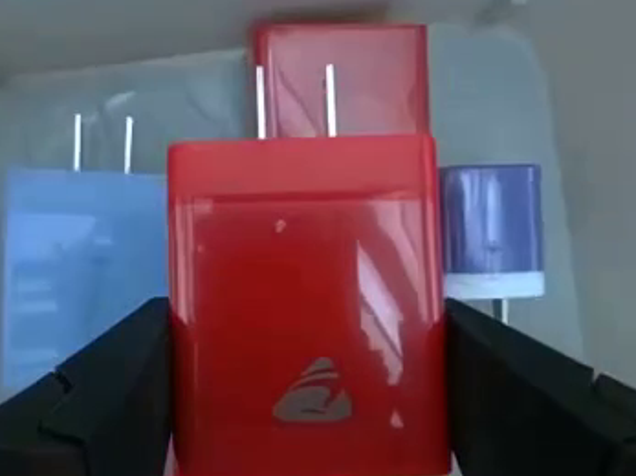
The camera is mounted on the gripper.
The straight-line distance between the red block at pixel column 308, row 310 and the spot at column 354, row 367 is 0.01m.
The straight-line distance between the spot at column 448, row 312 and the spot at column 11, row 405 is 0.07m.
The straight-line distance between the spot at column 268, row 379 and the spot at column 541, row 132 is 0.14m.
The straight-line distance between the spot at column 570, row 438 and the spot at column 138, row 200 is 0.11m.
Measured from the camera, the spot at column 138, row 200 sits behind the red block at pixel column 308, row 310 by 0.05m.
